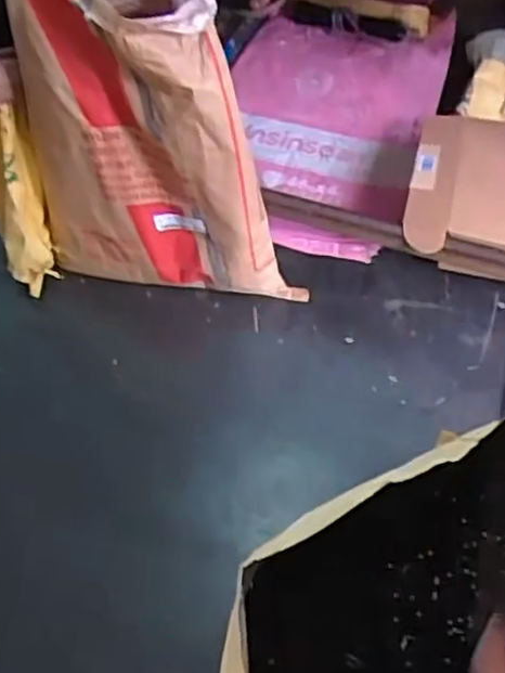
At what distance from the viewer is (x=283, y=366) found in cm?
137.2

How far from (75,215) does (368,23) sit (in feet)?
3.510

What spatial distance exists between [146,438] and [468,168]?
886 mm

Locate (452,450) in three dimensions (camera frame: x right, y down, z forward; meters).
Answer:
(0.160, 0.091, 0.586)

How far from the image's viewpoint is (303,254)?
1.555m

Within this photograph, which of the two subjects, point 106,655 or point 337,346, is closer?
point 106,655

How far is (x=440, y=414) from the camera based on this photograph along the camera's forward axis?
1.298 metres

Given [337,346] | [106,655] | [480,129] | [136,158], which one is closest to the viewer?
[106,655]

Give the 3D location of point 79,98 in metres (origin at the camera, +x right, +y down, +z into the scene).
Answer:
(-0.286, -0.394, 1.195)

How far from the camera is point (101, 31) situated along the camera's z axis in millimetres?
1026

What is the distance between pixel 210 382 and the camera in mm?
1339

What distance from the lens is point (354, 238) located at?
1.515 meters

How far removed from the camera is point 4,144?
4.405ft

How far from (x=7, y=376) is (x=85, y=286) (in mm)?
277

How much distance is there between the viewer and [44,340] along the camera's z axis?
1393mm

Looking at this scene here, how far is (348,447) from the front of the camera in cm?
127.3

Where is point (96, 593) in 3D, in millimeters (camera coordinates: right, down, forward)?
(-245, 404, 1161)

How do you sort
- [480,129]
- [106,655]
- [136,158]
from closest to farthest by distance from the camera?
[106,655], [136,158], [480,129]

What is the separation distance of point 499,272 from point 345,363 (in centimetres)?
33.9

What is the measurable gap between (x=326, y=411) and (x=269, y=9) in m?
1.093

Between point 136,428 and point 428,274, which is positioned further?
point 428,274

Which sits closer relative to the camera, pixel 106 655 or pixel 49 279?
pixel 106 655

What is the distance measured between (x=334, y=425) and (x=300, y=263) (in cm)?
40.2
